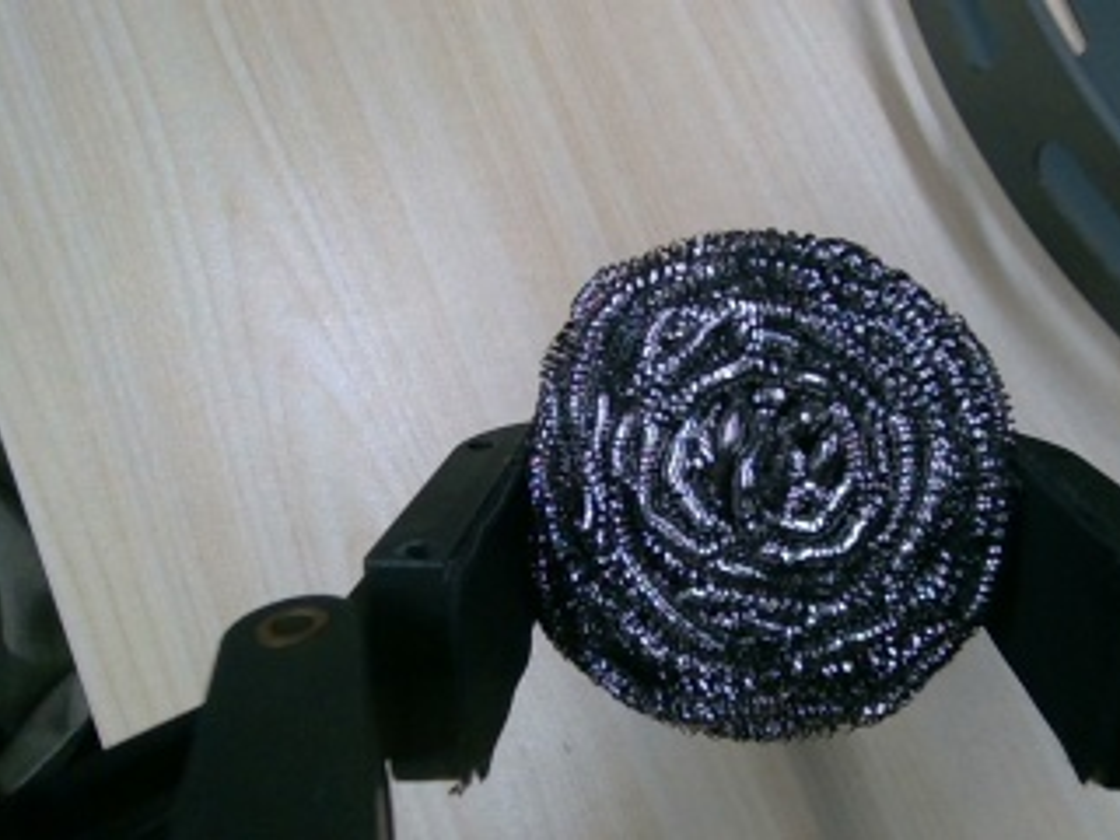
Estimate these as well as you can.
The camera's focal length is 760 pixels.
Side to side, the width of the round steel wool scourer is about 45 mm.
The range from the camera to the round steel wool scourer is 67 mm.
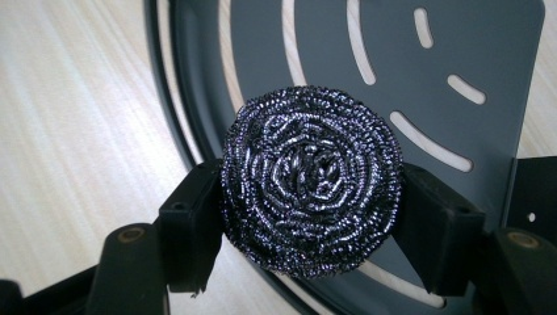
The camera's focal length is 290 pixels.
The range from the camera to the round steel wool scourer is 67 mm.
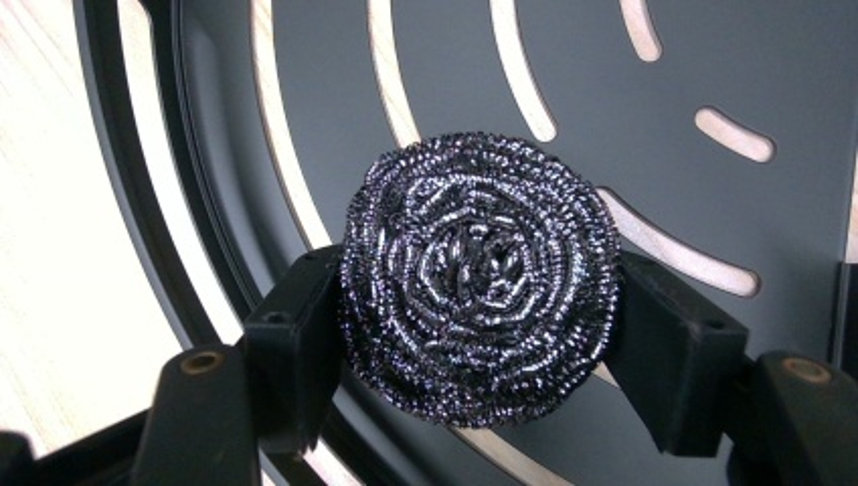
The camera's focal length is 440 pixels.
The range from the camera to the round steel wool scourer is 66 mm.
